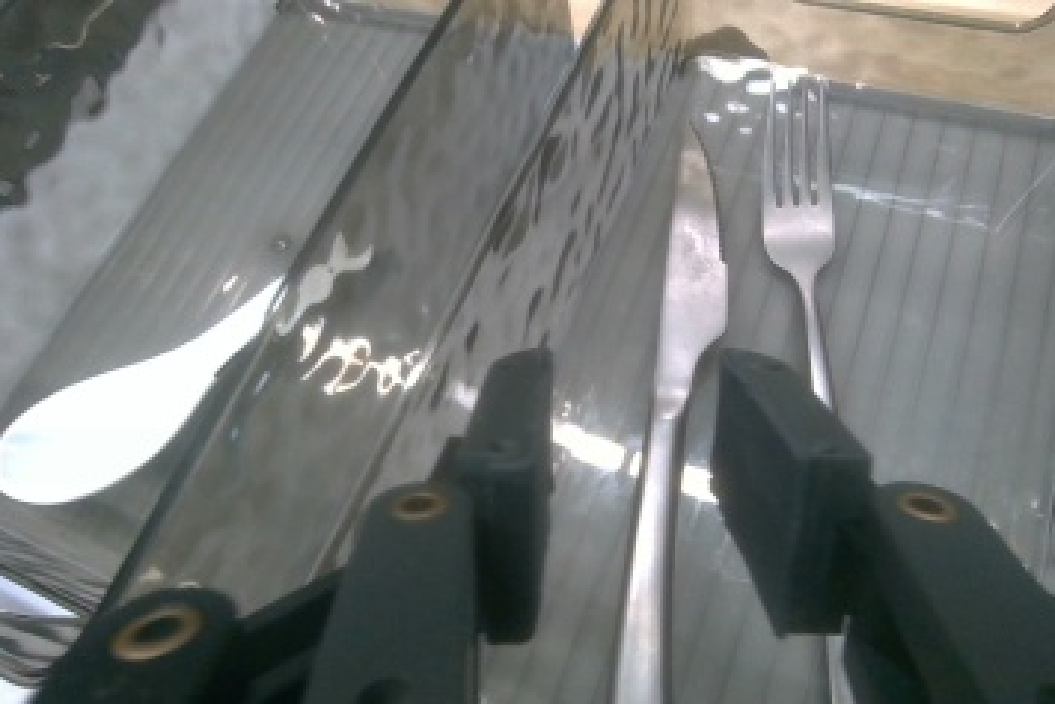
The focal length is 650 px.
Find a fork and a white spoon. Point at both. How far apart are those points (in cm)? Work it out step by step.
Fork: pixel (797, 141), depth ~ 23.6 cm
White spoon: pixel (93, 432), depth ~ 20.7 cm
Offset in the image plane ~ 25.9 cm
Depth offset = 23.6 - 20.7 = 2.9 cm
Straight-line distance = sqrt(offset in the image plane**2 + depth offset**2) = sqrt(25.9**2 + 2.9**2) = 26.1 cm
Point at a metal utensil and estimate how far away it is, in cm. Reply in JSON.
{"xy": [696, 280], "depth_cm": 20.7}
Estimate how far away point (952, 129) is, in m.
0.230
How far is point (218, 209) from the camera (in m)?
0.260
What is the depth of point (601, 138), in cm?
19.6
